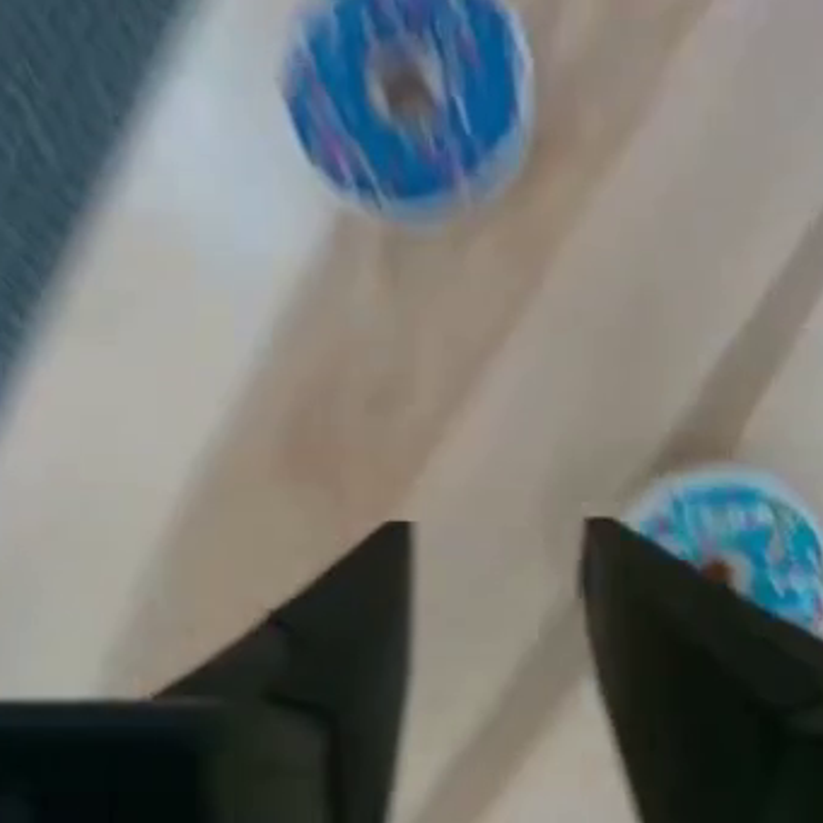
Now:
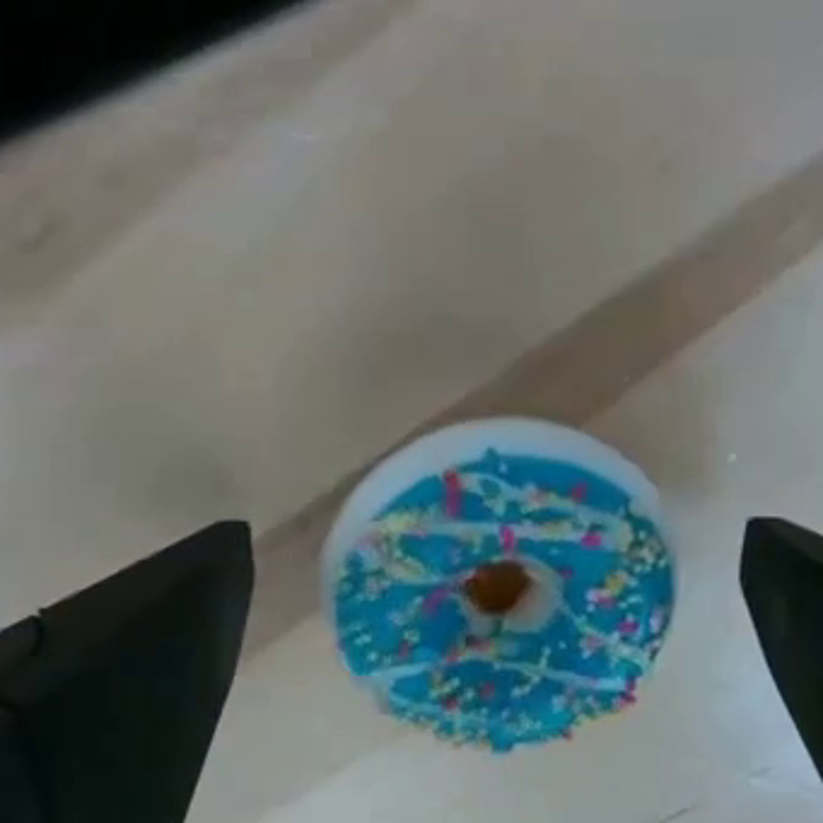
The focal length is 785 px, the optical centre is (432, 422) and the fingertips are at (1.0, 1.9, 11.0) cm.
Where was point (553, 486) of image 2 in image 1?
[717, 503]
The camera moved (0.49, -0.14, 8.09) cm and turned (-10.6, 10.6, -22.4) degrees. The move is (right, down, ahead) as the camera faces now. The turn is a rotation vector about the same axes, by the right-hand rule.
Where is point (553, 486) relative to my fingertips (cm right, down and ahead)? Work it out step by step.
Same point in image 1: (717, 503)
Lens distortion: too large to triangulate
Depth by eye ≈ 9.9 cm
Right of the camera = (x − centre x) × depth / focal length = (553 − 432) × 9.9 / 785 = 1.5 cm
Down from the camera = (y − centre y) × depth / focal length = (486 − 422) × 9.9 / 785 = 0.8 cm
Offset = (right, down, depth) − fingertips = (1.5, 0.8, 9.9) − (1.0, 1.9, 11.0) = (0.5, -1.1, -1.1) cm
Between the fingers? maybe
